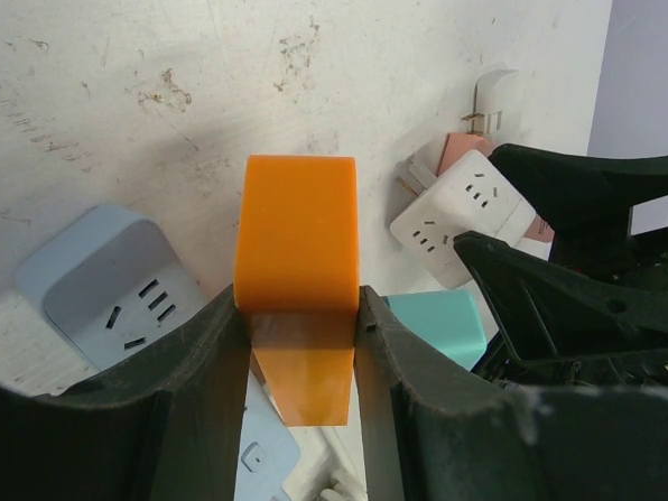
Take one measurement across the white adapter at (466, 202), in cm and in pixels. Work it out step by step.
Real size ≈ 7.1 cm
Opposite edges: (414, 255), (498, 171)
Size in pixels = √((498 − 414)² + (255 − 171)²) = 119 px
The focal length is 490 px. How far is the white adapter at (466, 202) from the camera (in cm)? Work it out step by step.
Depth = focal length × real size ÷ size in pixels = 490 × 7.1 ÷ 119 = 29.2 cm
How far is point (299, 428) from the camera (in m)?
0.30
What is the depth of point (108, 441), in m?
0.05
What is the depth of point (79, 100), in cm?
15.5
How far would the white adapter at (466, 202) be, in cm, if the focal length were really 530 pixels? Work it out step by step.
Depth = focal length × real size ÷ size in pixels = 530 × 7.1 ÷ 119 = 31.6 cm
